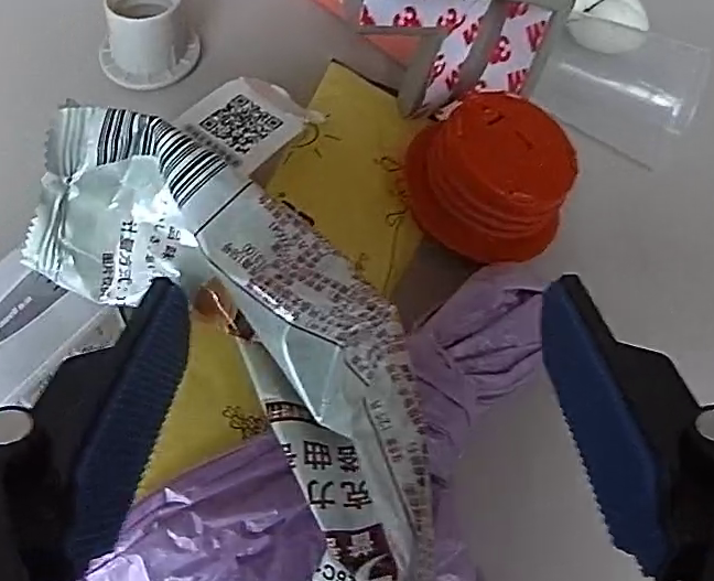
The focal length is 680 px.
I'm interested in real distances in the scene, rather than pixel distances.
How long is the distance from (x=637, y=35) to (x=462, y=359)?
0.146m

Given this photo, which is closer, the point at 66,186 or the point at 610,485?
the point at 610,485

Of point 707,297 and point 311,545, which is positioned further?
point 707,297

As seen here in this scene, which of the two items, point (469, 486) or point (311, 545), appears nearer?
point (311, 545)

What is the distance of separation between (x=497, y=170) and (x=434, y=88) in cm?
4.2

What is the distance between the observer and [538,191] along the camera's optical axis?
6.04 inches

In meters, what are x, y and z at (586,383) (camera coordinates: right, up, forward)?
(0.033, -0.015, 0.095)

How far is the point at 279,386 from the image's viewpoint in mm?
111

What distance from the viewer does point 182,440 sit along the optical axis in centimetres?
12.9

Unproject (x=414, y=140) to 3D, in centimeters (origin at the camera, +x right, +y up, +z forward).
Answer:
(1.5, 3.8, 17.2)

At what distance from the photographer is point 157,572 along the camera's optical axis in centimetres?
11.7

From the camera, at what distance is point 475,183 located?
6.00 inches

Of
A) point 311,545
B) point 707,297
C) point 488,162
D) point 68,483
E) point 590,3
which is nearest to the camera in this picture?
point 68,483

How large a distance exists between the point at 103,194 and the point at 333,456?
0.059 m

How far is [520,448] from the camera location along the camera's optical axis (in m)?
0.160

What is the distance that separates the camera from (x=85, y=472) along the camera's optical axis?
0.076 metres

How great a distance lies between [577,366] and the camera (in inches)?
3.89

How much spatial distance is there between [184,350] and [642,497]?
0.245ft

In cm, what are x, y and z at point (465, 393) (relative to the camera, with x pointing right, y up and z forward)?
(2.3, -2.2, 14.3)

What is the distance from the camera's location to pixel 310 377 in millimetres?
108

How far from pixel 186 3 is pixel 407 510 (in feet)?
0.599

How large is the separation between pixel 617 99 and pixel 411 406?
0.162 metres

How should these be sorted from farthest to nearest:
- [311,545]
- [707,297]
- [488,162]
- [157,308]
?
[707,297] → [488,162] → [311,545] → [157,308]
